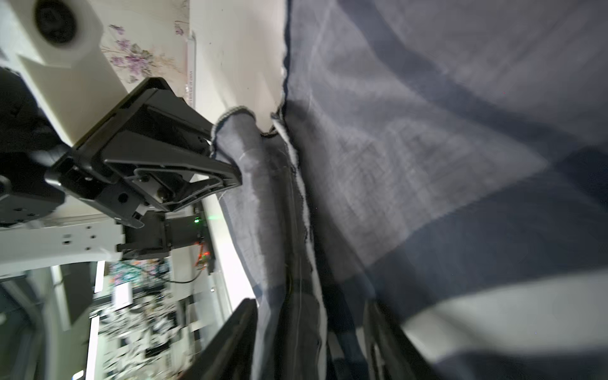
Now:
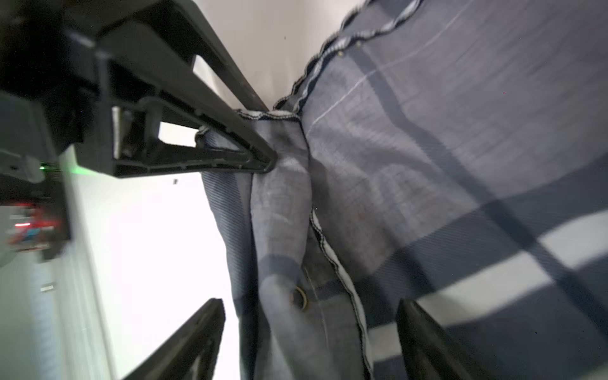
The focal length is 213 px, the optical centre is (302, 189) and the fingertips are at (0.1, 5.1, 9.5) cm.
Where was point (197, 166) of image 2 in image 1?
[201, 193]
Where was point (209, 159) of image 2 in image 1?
[203, 187]
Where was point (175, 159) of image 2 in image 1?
[188, 193]
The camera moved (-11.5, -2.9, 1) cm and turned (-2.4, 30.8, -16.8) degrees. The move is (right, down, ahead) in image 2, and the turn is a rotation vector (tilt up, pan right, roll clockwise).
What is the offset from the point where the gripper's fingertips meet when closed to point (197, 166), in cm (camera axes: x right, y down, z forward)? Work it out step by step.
In image 1: (201, 193)
Lens distortion: small
With the camera's turn undone = (201, 193) rotated by (2.4, -30.8, 16.8) degrees = (-6, 112)
Parallax in x = -6 - 197 = -203 px
Pixels from centre = -6 - 302 = -308 px
Depth = (focal length × move right - pixels from centre × move ahead) / parallax = (213 × (-11.5) - (-308) × 1) / (-203) = (-2449.5 - (-308)) / (-203) = -2141.5 / (-203) = 10.5 cm
Right of the camera = (x - centre x) × depth / focal length = (197 - 302) × 10.5 / 213 = -5.2 cm
Down from the camera = (y - centre y) × depth / focal length = (166 - 189) × 10.5 / 213 = -1.1 cm
Offset = (right, down, depth) - fingertips = (-5.2, -1.1, 10.5) - (0.1, 5.1, 9.5) = (-5.3, -6.2, 1.0) cm
Between the fingers? no
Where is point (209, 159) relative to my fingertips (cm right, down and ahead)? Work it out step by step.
In image 1: (203, 187)
Lens distortion: small
With the camera's turn undone = (203, 187) rotated by (2.4, -30.8, 16.8) degrees = (2, 104)
Parallax in x = 2 - 209 = -207 px
Pixels from centre = 2 - 302 = -300 px
Depth = (focal length × move right - pixels from centre × move ahead) / parallax = (213 × (-11.5) - (-300) × 1) / (-207) = (-2449.5 - (-300)) / (-207) = -2149.5 / (-207) = 10.4 cm
Right of the camera = (x - centre x) × depth / focal length = (209 - 302) × 10.4 / 213 = -4.5 cm
Down from the camera = (y - centre y) × depth / focal length = (159 - 189) × 10.4 / 213 = -1.5 cm
Offset = (right, down, depth) - fingertips = (-4.5, -1.5, 10.4) - (0.1, 5.1, 9.5) = (-4.6, -6.6, 0.9) cm
Between the fingers? no
